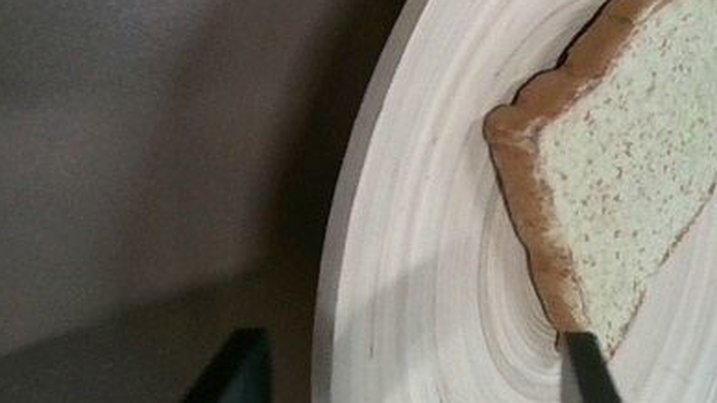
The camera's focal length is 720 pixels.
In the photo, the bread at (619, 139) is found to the right of the gripper.
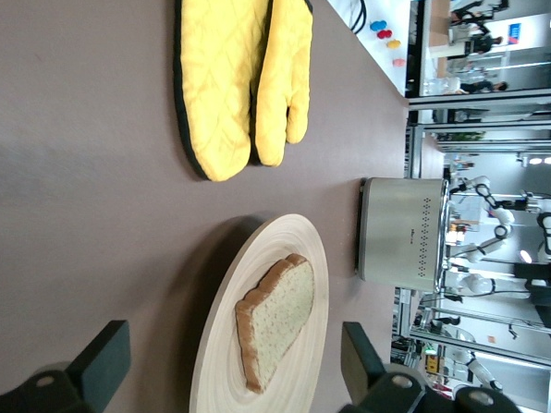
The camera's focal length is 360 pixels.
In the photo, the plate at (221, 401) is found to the left of the gripper.
